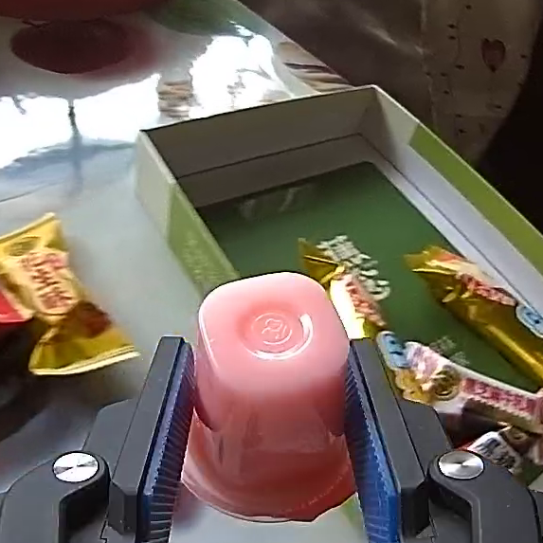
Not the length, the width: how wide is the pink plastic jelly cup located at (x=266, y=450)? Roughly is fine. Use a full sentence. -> The pink plastic jelly cup located at (x=266, y=450) is roughly 27 millimetres across.
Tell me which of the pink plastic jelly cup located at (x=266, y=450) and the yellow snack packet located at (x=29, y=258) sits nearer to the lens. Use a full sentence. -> In the depth comparison of the pink plastic jelly cup located at (x=266, y=450) and the yellow snack packet located at (x=29, y=258), the closer one is the pink plastic jelly cup.
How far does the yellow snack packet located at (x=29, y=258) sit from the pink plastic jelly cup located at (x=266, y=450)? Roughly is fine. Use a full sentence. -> In the real scene, the pink plastic jelly cup located at (x=266, y=450) and the yellow snack packet located at (x=29, y=258) are separated by 150 millimetres, point to point.
